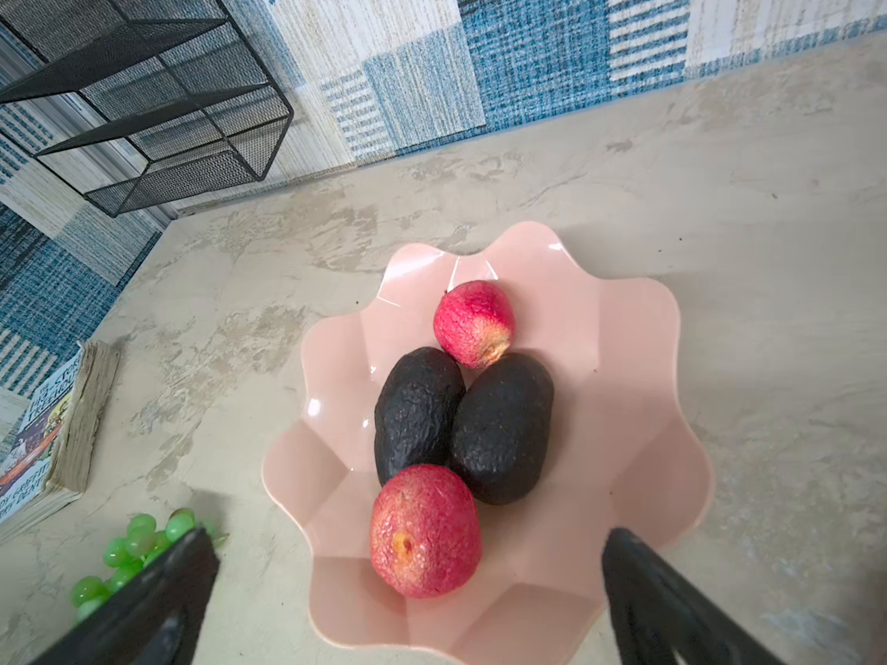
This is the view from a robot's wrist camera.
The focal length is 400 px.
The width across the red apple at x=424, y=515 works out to 5.4 centimeters.
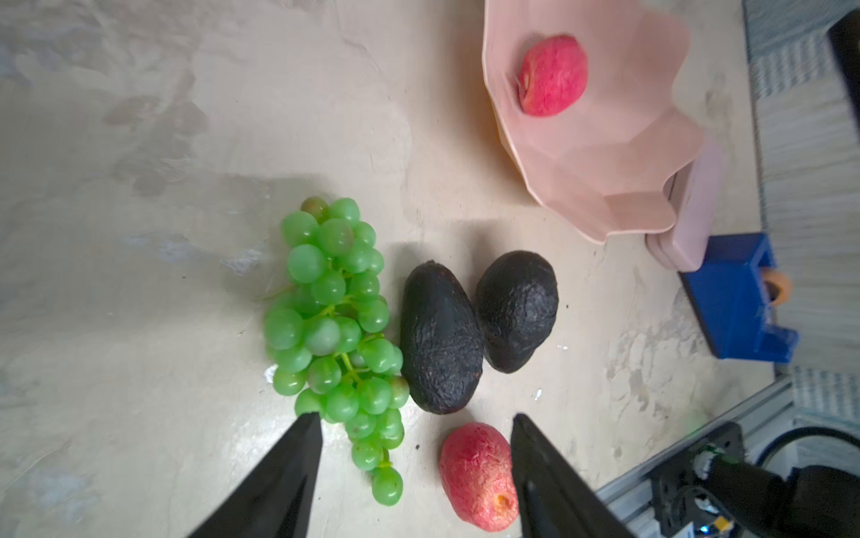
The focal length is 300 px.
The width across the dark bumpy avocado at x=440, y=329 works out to 5.5 centimeters.
